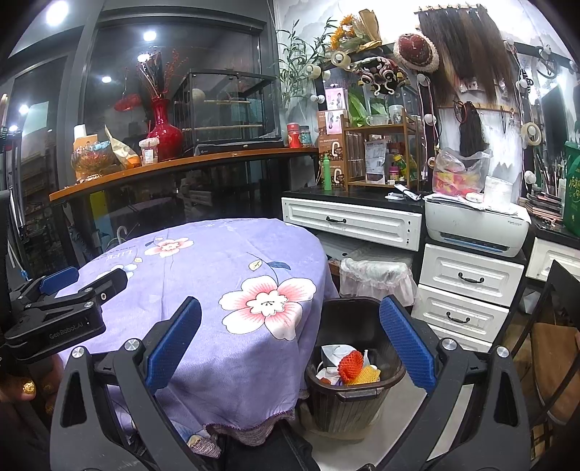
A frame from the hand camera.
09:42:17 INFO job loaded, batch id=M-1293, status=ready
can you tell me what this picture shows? black and blue robot arms or grippers in a busy room, with a purple floral tablecloth, an open bin holding some rubbish, and white drawers behind.
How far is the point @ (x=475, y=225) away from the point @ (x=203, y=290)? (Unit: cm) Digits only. 77.7
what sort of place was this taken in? it's a cluttered indoor room with a cloth-covered table, drawers and a raised wooden counter.
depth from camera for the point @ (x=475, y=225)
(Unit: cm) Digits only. 53.1
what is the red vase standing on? the raised wooden counter
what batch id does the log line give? the batch id is M-1293.
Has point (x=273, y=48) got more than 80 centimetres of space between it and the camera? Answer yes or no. yes
